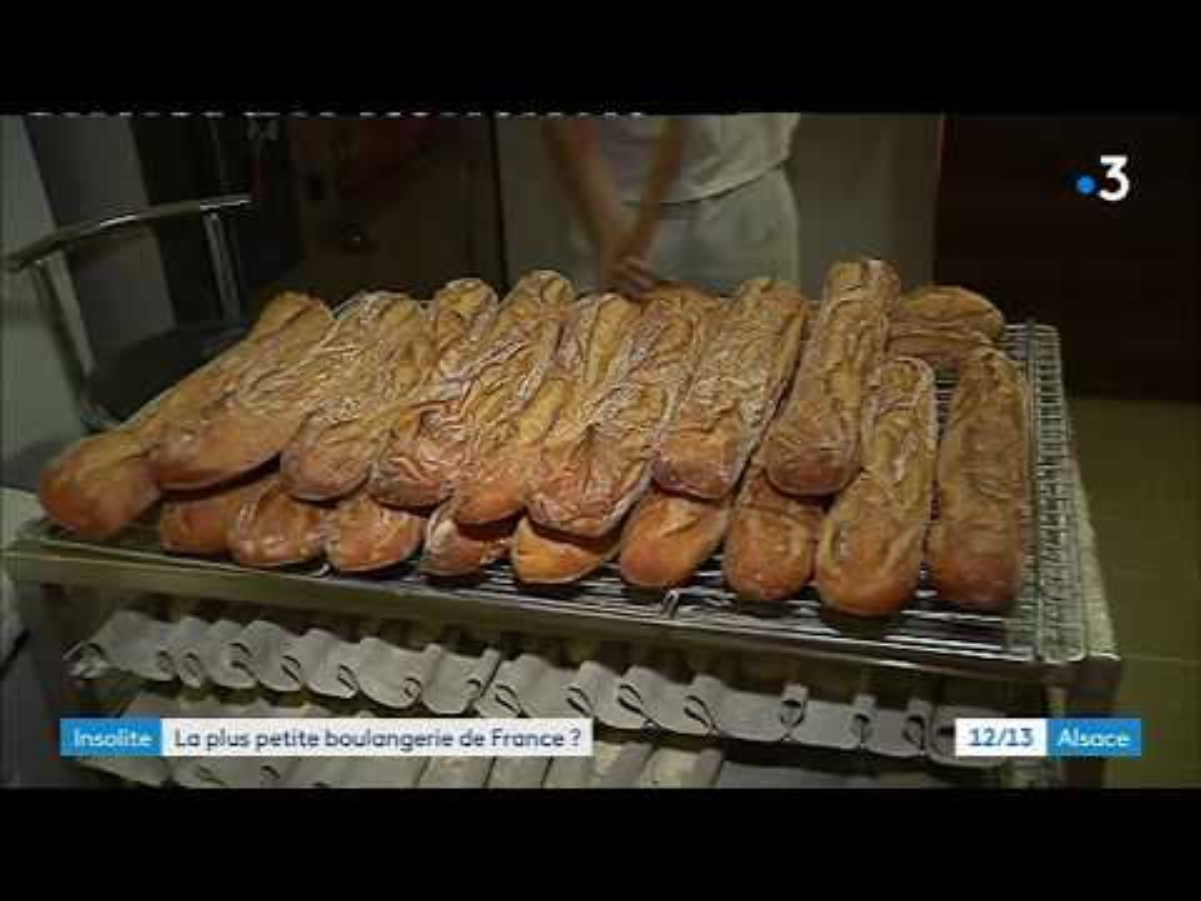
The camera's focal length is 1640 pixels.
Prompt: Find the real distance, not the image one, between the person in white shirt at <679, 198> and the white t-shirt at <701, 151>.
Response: 0.12 m

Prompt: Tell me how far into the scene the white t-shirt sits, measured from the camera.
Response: 2.41 m

